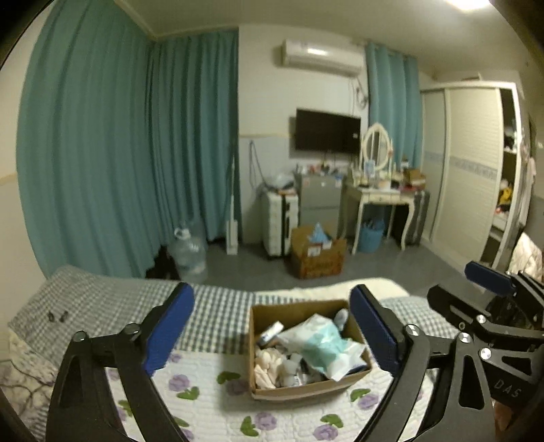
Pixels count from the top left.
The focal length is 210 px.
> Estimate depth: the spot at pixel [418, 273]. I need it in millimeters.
1701 mm
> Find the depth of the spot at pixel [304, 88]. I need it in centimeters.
177.9 cm
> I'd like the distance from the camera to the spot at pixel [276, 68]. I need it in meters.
1.678 m
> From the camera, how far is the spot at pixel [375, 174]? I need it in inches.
80.8 in
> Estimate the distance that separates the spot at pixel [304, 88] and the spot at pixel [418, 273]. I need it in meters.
2.202 m
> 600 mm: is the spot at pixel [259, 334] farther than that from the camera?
no
